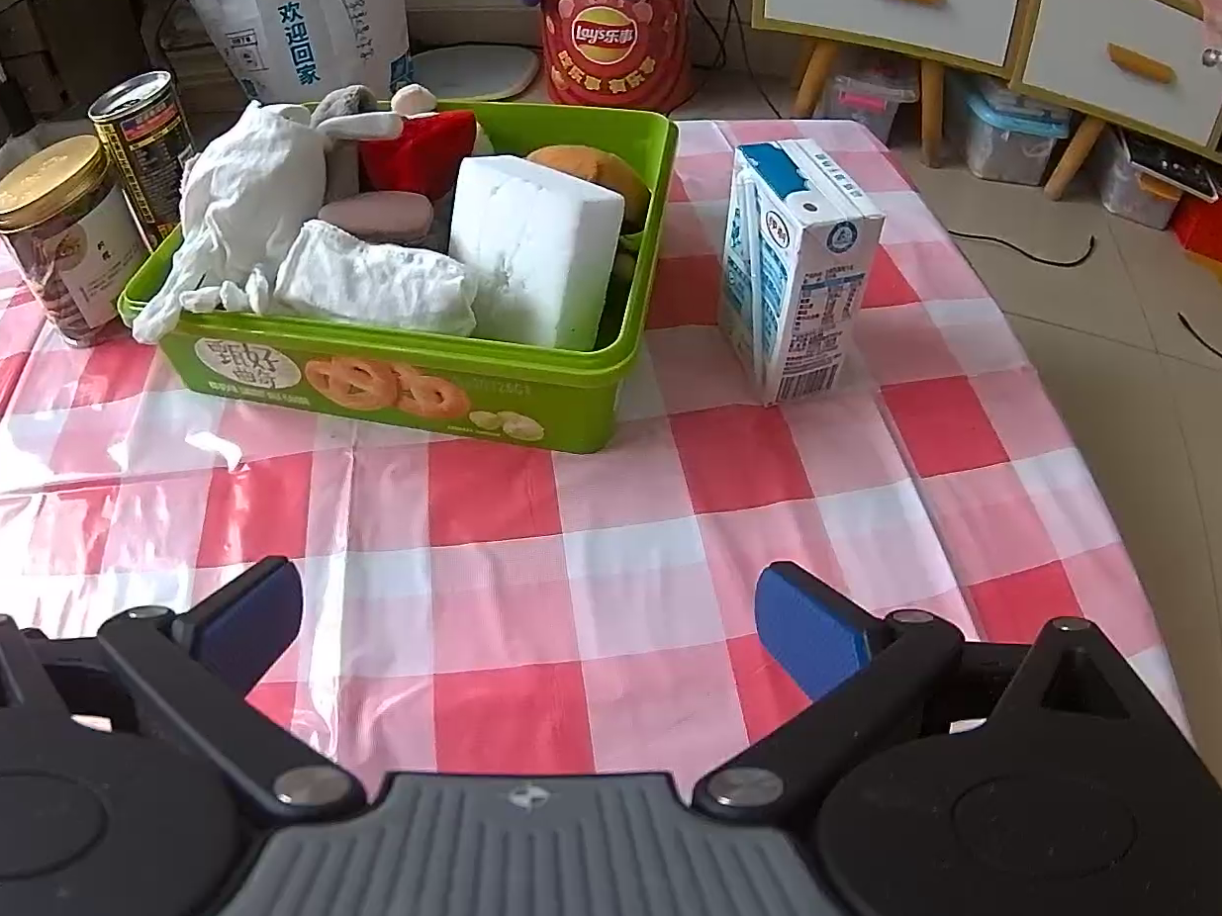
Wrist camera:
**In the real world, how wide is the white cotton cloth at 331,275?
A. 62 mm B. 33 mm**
B. 33 mm

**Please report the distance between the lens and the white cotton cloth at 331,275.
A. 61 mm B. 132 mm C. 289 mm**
C. 289 mm

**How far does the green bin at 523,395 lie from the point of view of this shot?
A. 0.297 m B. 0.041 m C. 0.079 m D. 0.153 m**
A. 0.297 m

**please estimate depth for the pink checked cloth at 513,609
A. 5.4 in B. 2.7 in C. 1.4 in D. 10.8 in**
D. 10.8 in

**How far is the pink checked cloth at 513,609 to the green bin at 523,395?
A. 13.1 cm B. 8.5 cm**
B. 8.5 cm

